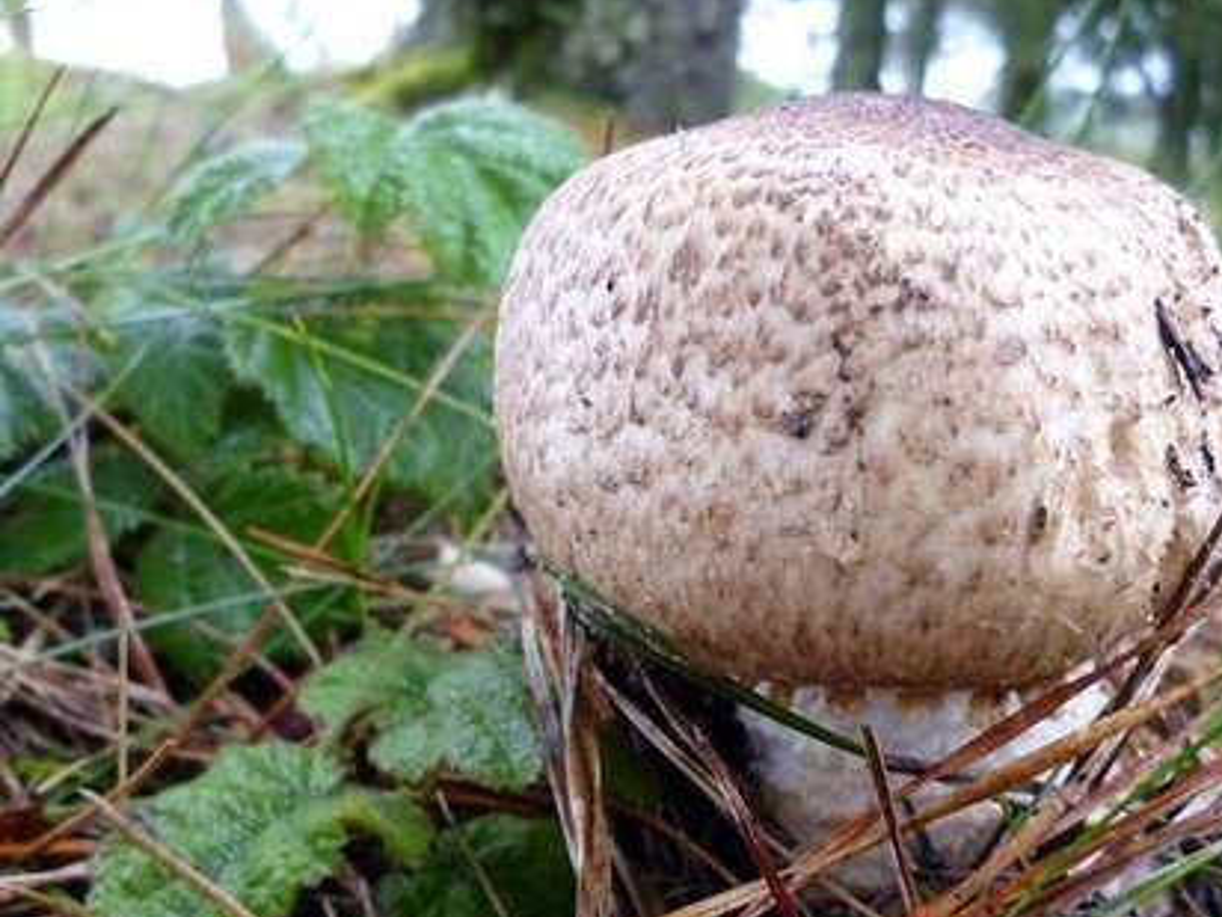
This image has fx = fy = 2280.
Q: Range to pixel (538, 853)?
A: 0.292m
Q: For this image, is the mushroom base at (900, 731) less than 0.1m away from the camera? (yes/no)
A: no
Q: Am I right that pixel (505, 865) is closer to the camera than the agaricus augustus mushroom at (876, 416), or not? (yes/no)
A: no
